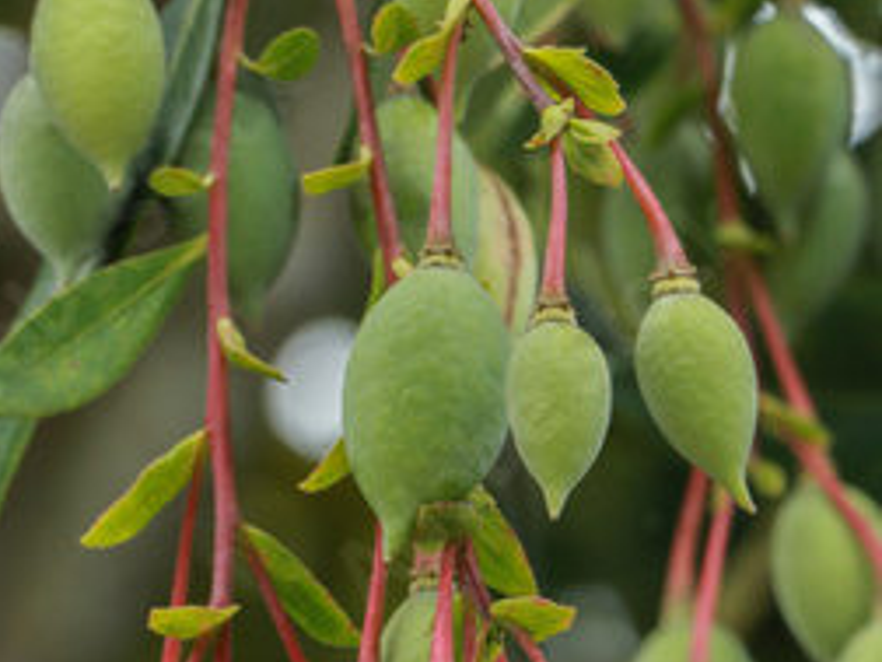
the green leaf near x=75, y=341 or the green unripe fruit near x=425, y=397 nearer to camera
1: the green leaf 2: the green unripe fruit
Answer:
2
